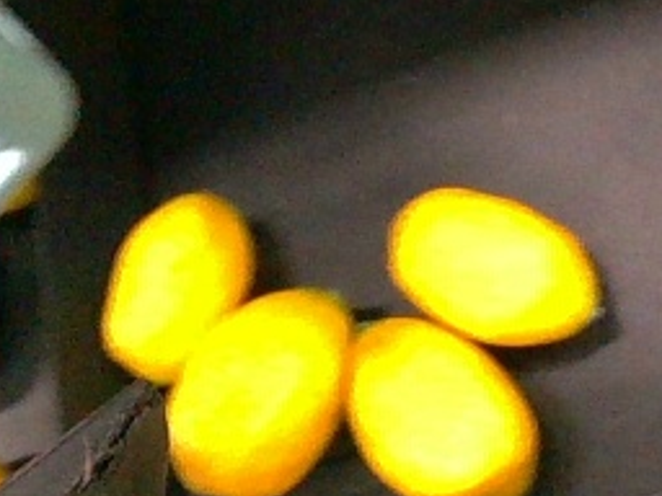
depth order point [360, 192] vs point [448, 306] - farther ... point [360, 192]
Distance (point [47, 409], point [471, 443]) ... 0.22 meters
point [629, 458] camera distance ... 0.37 meters
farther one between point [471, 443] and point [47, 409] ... point [47, 409]
